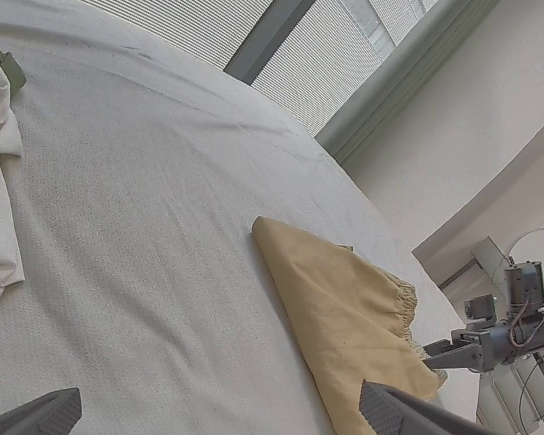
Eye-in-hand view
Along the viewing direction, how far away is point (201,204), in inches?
Approximately 13 in

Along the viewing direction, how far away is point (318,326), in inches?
Approximately 10 in

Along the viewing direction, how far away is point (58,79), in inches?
Approximately 12 in

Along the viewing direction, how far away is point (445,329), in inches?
Approximately 28 in

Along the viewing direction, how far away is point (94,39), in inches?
Approximately 19 in

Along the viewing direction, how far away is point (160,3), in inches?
Approximately 39 in

